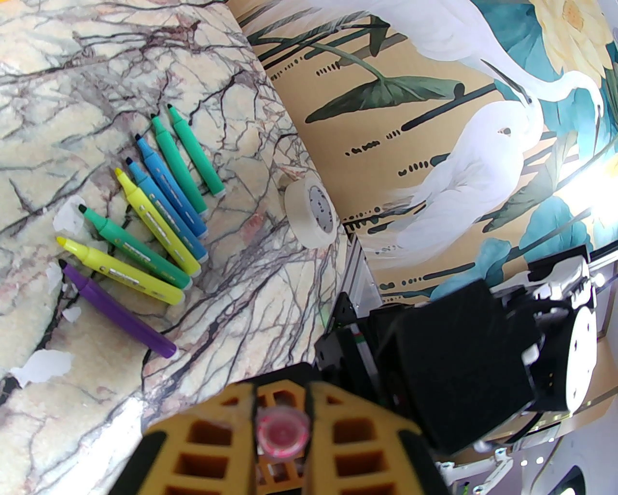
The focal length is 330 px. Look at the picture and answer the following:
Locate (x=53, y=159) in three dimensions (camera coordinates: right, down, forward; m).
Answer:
(-0.178, -0.061, 0.198)

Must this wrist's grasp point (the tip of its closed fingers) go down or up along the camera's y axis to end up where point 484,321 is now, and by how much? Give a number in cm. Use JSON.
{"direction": "up", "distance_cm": 2.4}

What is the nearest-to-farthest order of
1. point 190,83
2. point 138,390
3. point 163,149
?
point 138,390
point 163,149
point 190,83

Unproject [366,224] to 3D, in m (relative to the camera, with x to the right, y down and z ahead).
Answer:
(0.204, -0.032, 0.754)

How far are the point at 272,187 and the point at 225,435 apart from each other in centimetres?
43.7

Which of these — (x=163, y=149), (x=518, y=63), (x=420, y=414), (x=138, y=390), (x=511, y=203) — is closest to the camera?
(x=420, y=414)

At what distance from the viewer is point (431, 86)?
55.7 centimetres

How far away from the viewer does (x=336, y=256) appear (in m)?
0.63

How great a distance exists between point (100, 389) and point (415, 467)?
0.723 ft

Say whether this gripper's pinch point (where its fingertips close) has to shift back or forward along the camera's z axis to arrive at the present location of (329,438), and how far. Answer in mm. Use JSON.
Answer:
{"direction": "back", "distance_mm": 31}

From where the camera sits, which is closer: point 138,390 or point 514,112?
point 138,390

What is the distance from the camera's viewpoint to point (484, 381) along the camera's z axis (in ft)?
0.20

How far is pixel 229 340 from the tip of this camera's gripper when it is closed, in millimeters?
240

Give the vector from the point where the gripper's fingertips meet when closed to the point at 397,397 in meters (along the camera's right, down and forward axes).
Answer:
(0.040, 0.002, -0.009)

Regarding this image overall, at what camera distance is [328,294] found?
550 mm

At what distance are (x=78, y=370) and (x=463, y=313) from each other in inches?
9.00

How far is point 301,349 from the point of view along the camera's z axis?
43.1 centimetres

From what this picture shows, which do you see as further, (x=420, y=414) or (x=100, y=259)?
(x=100, y=259)

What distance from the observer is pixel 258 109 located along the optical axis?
0.52 metres

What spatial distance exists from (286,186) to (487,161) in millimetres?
464

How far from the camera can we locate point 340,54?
0.59 metres

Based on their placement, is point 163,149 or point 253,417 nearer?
point 253,417

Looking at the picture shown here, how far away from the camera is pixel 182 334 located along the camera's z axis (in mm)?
270

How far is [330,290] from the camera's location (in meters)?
0.56

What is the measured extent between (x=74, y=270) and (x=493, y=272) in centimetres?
86.6

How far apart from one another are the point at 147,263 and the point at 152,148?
12.2 cm

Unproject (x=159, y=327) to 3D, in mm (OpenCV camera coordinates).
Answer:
(-102, 75, 252)
